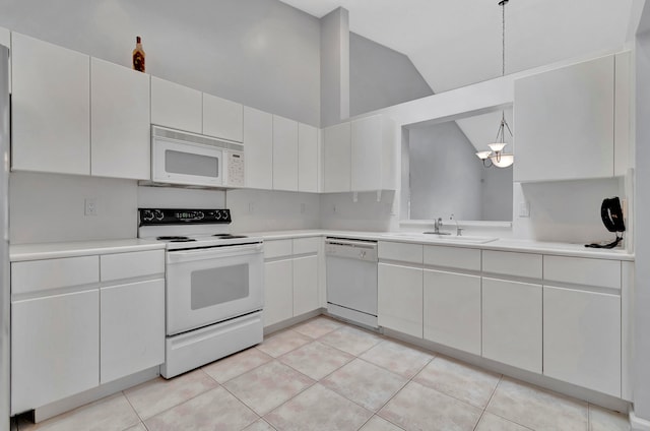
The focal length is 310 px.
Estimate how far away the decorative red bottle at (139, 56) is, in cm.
242.2
